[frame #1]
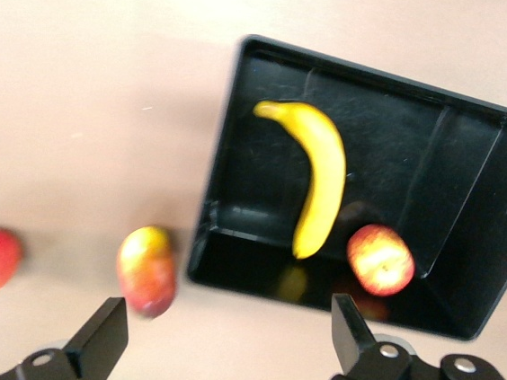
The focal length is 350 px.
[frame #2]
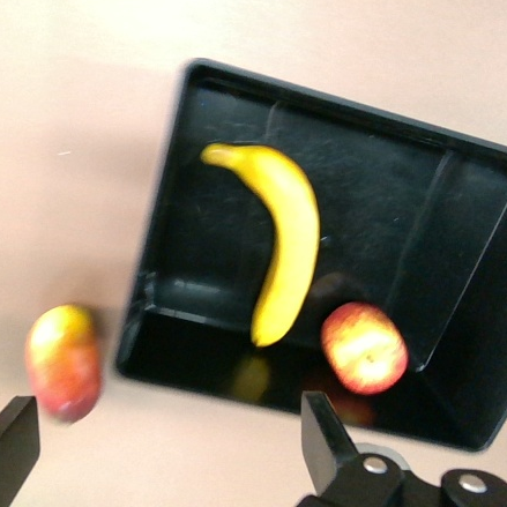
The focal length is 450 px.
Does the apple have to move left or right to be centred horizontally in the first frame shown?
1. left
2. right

1. left

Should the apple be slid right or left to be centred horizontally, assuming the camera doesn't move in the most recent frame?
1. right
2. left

2. left

